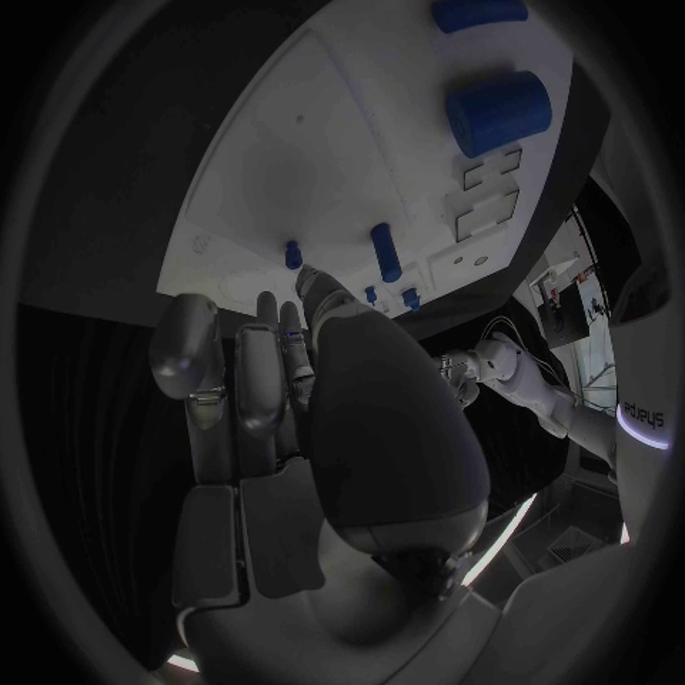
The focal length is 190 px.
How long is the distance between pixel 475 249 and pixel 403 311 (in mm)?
194

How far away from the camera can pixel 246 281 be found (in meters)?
0.182

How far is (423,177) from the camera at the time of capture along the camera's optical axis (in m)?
0.117

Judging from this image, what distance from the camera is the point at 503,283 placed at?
14.09 inches

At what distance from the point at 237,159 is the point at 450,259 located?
0.243m

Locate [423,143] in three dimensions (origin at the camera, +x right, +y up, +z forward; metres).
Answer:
(0.056, 0.105, 0.093)

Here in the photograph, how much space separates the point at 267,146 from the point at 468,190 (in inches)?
5.82

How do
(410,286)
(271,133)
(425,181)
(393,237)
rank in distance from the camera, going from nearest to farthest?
(271,133) → (425,181) → (393,237) → (410,286)

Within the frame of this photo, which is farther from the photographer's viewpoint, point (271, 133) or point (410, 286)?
point (410, 286)

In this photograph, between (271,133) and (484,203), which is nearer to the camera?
(271,133)

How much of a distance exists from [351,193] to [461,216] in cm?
9.8

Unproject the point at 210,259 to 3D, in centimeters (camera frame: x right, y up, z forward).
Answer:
(-10.8, 5.7, 13.7)

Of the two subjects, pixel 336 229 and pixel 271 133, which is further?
pixel 336 229

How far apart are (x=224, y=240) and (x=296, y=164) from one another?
7.8cm

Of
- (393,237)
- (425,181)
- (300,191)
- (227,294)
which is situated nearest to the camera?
(300,191)

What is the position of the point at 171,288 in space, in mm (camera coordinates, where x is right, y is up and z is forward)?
(-167, 43, 148)

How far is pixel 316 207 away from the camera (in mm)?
114

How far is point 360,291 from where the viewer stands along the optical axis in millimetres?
264

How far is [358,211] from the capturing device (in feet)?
0.411

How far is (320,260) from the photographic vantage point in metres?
0.167

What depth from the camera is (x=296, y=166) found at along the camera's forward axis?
0.281 feet

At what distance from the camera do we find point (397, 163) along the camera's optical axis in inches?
4.18

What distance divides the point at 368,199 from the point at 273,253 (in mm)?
80
